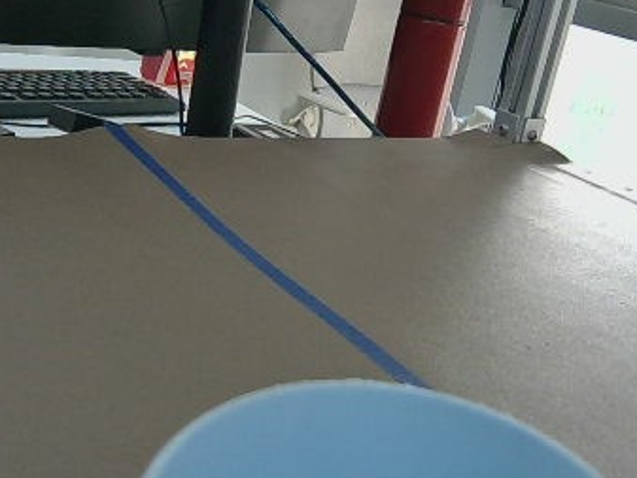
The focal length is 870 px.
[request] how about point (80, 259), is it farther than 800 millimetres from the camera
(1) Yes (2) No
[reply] 2
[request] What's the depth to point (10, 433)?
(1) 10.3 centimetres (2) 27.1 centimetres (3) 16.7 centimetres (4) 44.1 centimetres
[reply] 2
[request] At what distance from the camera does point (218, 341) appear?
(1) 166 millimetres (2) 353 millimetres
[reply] 2
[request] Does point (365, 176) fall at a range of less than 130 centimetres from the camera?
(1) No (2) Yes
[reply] 2
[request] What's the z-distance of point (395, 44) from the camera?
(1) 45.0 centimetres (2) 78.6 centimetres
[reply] 2
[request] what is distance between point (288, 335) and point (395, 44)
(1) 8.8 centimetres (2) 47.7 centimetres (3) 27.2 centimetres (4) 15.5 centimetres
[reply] 2
